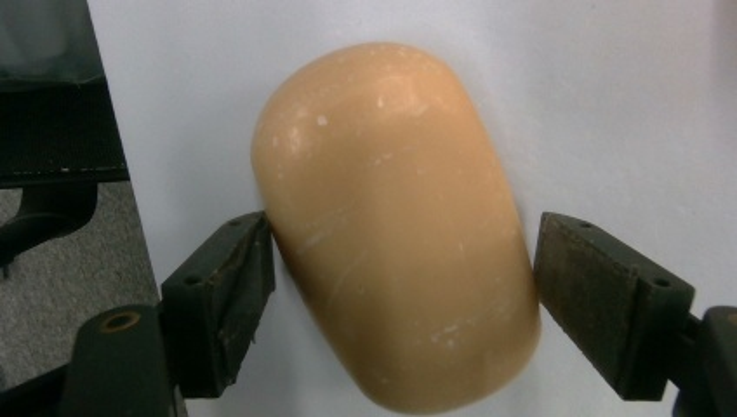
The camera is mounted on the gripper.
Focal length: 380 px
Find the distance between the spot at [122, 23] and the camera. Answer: 9.7 cm
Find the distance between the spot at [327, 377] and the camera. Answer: 12.6 cm
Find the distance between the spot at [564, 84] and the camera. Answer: 10.1 cm
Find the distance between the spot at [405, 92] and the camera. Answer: 9.4 cm
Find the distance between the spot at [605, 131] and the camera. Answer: 10.4 cm
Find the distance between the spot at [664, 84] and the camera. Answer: 10.1 cm
